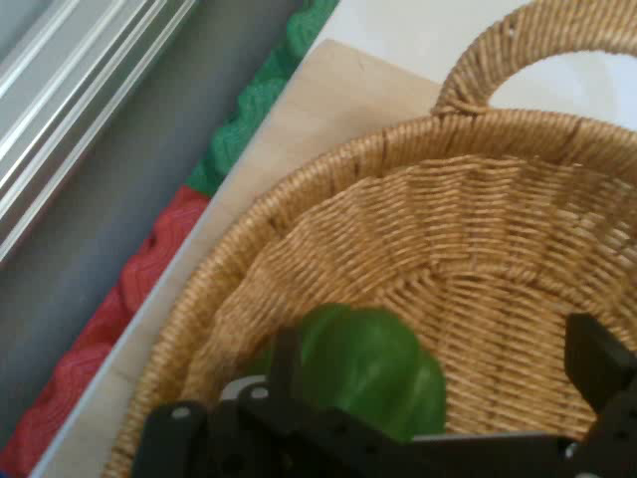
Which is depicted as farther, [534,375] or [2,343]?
[2,343]

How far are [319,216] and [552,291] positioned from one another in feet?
0.387

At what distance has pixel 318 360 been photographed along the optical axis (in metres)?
0.232

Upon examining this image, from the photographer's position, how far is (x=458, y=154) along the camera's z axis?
0.252 m

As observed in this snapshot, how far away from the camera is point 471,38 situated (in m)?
0.345

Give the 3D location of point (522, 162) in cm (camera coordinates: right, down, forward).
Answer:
(8.6, -3.2, 25.6)

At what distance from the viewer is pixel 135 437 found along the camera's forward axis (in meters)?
0.201

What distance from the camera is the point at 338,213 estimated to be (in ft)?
0.843

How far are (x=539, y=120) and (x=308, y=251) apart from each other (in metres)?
0.107

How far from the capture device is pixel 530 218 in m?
0.278

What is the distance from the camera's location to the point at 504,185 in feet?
0.878

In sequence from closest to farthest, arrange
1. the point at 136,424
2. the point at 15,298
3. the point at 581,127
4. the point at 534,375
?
1. the point at 136,424
2. the point at 581,127
3. the point at 534,375
4. the point at 15,298

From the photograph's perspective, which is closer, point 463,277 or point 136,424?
point 136,424

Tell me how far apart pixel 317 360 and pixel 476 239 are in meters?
0.103

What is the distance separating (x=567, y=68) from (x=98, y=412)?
0.301 meters

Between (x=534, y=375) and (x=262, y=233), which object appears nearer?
(x=262, y=233)

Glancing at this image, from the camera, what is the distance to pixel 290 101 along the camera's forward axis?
32.5 centimetres

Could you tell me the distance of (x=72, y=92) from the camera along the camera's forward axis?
406mm

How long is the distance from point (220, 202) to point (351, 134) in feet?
0.253

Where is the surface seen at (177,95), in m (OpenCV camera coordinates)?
(-0.124, -0.126, 0.530)

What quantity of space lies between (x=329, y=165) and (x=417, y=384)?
88mm

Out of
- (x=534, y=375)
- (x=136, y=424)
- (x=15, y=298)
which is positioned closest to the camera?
(x=136, y=424)

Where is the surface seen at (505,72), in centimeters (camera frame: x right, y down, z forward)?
(6.7, -6.0, 21.8)
